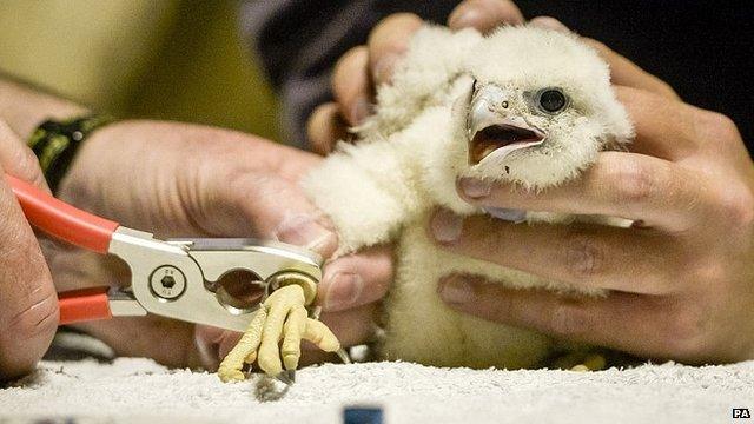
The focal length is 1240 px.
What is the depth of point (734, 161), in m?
0.497
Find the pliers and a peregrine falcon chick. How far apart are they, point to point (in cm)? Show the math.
Pliers: at (165, 266), depth: about 44.1 cm
Peregrine falcon chick: at (452, 139), depth: about 45.0 cm
Offset in the image plane: about 11.2 cm
Depth offset = 45.0 - 44.1 = 0.9 cm
Distance = sqrt(offset in the image plane^2 + depth offset^2) = sqrt(11.2^2 + 0.9^2) = 11.2 cm
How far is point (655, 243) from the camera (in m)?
0.465
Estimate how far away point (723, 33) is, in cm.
62.0
